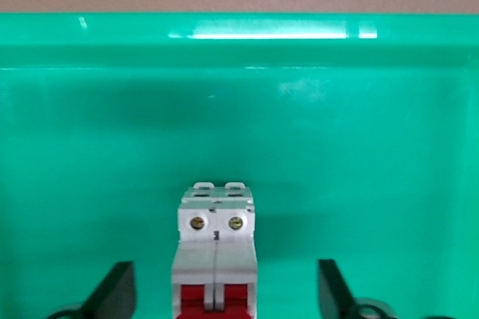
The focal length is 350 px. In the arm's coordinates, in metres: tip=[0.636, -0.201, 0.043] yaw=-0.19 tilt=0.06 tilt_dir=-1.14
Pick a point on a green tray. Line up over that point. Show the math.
Green tray: at (379, 133)
Going straight down, the gripper lands at: (225, 270)
Gap right in the image ~ 0.089 m
Gap up in the image ~ 0.057 m
Image right, in the arm's axes = (cos(yaw), sin(yaw)) = (cos(-0.19), sin(-0.19)) = (0.982, -0.189)
Image up, in the arm's axes = (-sin(yaw), cos(yaw)) = (0.189, 0.982)
Move = gap right * image right + gap up * image up = 0.089 * (0.982, -0.189) + 0.057 * (0.189, 0.982) = (0.098, 0.039) m
New position = tip + move = (0.636, -0.201) + (0.098, 0.039) = (0.734, -0.162) m
Distance to move = sqrt(0.098**2 + 0.039**2) = 0.105 m
Already lined up (within 0.02 m)? 0.105 >= 0.02, so no
